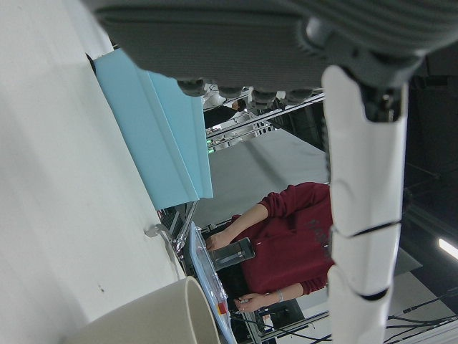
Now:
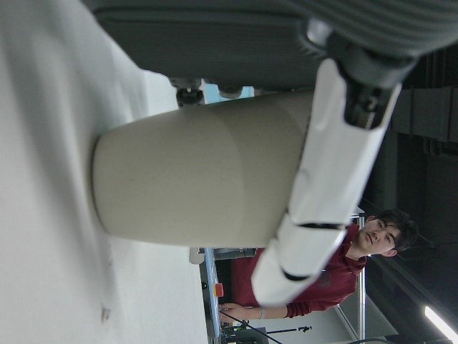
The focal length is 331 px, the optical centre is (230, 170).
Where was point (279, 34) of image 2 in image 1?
on the gripper
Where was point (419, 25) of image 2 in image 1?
on the gripper
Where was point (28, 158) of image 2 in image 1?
out of view
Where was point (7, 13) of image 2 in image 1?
out of view
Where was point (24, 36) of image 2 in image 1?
out of view
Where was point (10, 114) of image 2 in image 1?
out of view
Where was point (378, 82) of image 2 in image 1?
on the gripper
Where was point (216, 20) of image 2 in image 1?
on the gripper
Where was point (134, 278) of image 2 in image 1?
out of view
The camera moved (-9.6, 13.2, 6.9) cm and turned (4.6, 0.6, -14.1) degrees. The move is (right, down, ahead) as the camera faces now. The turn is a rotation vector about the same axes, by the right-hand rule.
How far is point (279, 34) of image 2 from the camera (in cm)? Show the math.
Same point in image 1: it moves with the camera, so can't triangulate
Depth ≈ 7.7 cm
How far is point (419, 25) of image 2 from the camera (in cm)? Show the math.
Same point in image 1: it moves with the camera, so can't triangulate
Depth ≈ 5.6 cm
